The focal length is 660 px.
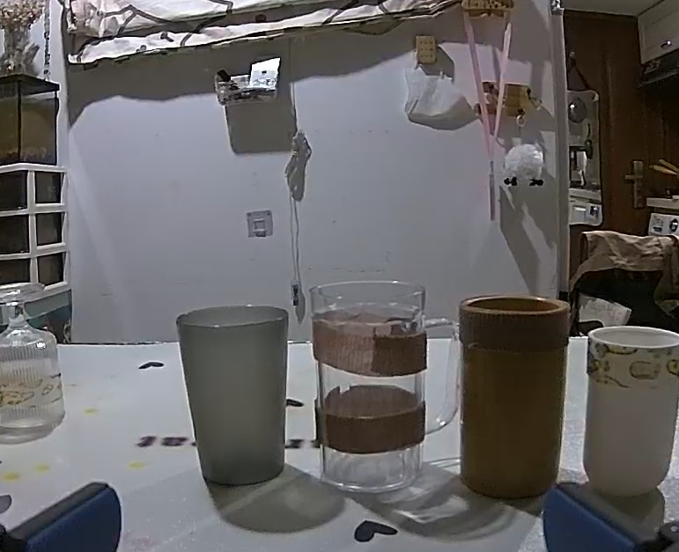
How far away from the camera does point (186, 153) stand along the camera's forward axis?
1.403 m

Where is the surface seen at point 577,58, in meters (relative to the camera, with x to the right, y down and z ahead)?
(1.280, -1.195, 3.258)

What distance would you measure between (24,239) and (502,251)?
100.4 centimetres

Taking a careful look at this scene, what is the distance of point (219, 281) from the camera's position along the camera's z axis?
1431 mm

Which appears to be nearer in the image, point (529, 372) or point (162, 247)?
point (529, 372)

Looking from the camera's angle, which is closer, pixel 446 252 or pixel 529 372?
pixel 529 372

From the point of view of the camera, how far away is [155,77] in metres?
1.381

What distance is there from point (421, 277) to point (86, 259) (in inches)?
30.01

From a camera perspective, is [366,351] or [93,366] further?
[93,366]

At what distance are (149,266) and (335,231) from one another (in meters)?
0.427

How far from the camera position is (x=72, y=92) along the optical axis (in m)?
1.396

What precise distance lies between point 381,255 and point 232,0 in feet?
2.116

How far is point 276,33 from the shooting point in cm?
133.3

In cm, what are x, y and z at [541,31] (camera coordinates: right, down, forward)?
(43.5, -53.8, 131.2)

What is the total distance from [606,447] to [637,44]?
3513 millimetres

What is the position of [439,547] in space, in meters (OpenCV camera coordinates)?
(0.055, 0.146, 0.329)

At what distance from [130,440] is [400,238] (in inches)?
38.15

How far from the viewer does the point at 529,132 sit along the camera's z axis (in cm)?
133.9

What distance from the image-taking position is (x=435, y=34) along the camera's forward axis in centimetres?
132.9

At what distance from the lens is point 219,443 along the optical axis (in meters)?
0.416

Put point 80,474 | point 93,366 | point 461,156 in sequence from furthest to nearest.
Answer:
1. point 461,156
2. point 93,366
3. point 80,474

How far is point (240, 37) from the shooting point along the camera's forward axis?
133.0 cm

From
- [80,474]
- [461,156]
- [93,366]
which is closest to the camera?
[80,474]
